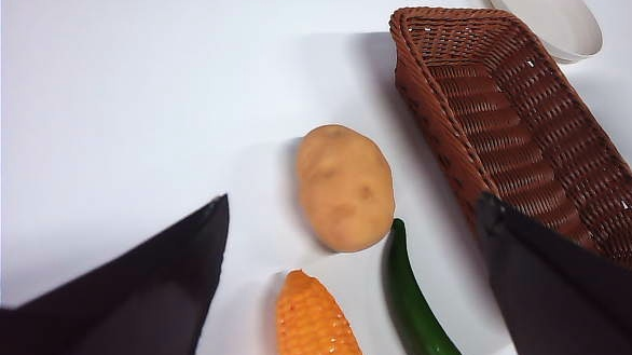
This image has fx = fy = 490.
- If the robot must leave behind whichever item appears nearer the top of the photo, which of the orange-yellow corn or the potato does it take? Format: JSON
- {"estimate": "the orange-yellow corn"}
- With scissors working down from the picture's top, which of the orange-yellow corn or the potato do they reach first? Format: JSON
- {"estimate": "the potato"}
